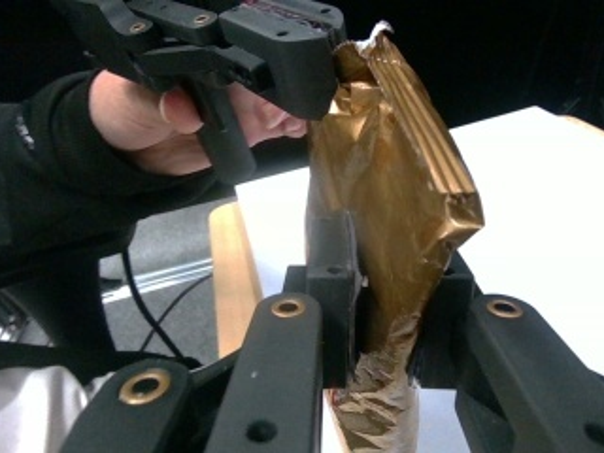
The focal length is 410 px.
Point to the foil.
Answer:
(395, 189)

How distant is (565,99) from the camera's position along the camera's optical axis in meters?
1.402

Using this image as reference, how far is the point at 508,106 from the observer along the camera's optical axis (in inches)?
53.66

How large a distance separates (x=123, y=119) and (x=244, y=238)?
0.325m

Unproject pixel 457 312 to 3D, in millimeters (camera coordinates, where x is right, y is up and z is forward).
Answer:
(30, -16, 77)

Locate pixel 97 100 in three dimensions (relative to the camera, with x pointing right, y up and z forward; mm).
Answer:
(-101, 62, 210)

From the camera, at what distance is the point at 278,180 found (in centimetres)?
59.2

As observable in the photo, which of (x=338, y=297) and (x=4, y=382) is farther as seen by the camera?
(x=4, y=382)

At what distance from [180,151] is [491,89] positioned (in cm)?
134.5

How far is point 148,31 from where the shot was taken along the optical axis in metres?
0.131

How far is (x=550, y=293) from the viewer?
13.71 inches

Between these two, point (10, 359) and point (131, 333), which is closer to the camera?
point (10, 359)

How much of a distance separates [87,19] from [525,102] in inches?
60.37

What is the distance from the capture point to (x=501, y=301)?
0.232 feet

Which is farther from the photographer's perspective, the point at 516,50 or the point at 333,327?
the point at 516,50

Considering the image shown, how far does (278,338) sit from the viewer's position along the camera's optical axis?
0.063m

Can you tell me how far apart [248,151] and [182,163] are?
4.1cm

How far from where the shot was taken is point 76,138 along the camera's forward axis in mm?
236
